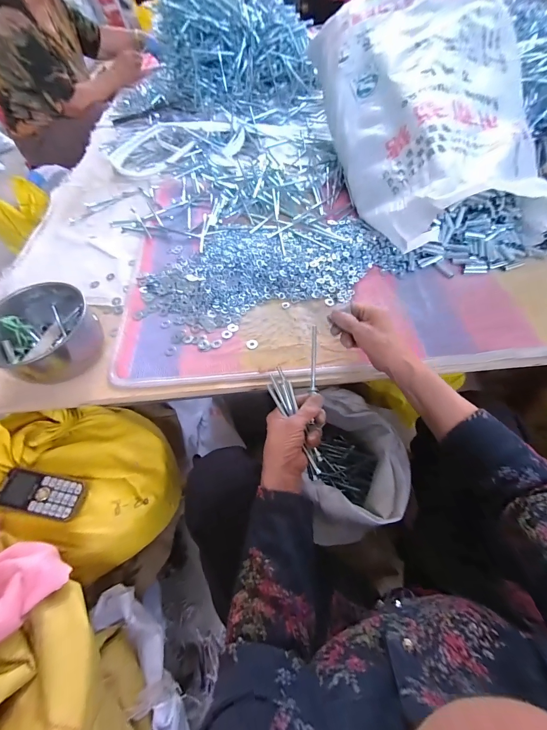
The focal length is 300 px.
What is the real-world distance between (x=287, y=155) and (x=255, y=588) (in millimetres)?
1028

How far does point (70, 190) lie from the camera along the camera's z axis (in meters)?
0.83

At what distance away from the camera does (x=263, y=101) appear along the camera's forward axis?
1031 mm

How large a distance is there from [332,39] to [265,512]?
103.4cm

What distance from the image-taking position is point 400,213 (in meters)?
0.53

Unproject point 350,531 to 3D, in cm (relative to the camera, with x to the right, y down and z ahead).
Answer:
(15.2, 33.0, 58.7)

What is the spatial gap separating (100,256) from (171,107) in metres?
0.77

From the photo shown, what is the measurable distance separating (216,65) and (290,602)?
151.2 cm

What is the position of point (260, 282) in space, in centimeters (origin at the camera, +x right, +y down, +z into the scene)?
(-2.6, -16.3, 58.1)

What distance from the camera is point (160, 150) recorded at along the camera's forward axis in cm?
91.8

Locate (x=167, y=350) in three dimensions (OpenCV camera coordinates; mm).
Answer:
(-186, -26, 519)

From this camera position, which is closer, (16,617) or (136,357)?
(16,617)

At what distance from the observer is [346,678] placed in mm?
247

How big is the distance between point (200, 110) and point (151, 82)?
1.255ft

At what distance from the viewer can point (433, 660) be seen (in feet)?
0.80

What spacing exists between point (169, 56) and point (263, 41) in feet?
1.09

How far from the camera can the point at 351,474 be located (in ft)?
2.30

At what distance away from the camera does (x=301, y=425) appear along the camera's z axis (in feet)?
1.33

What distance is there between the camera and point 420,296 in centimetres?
56.4

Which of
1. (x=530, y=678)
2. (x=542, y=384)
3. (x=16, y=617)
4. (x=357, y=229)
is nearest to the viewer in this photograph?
(x=530, y=678)

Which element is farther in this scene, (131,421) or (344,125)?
(344,125)

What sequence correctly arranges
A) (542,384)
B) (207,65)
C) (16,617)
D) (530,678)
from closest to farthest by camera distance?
1. (530,678)
2. (16,617)
3. (542,384)
4. (207,65)
